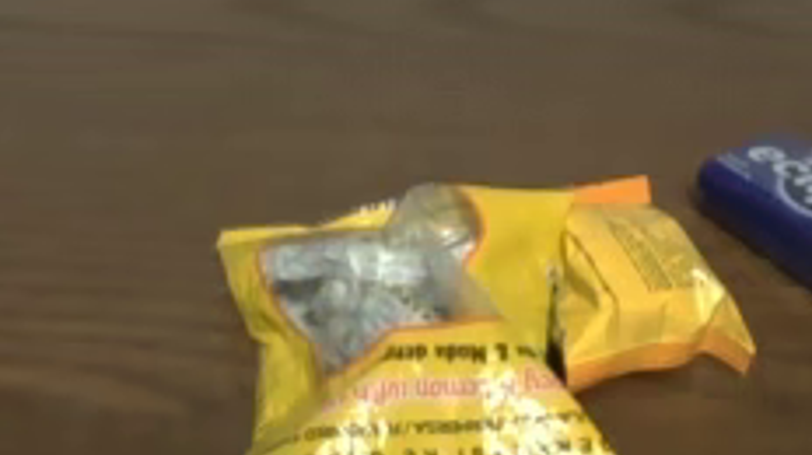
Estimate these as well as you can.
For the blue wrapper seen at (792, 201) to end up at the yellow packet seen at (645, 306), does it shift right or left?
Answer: left
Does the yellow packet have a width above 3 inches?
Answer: no
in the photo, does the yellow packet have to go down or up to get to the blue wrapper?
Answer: up
